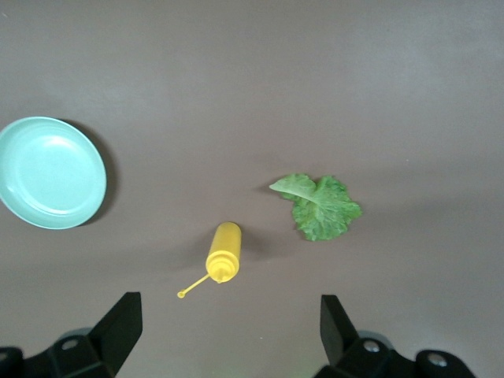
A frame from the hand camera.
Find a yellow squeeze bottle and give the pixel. 222,252
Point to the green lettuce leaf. 319,206
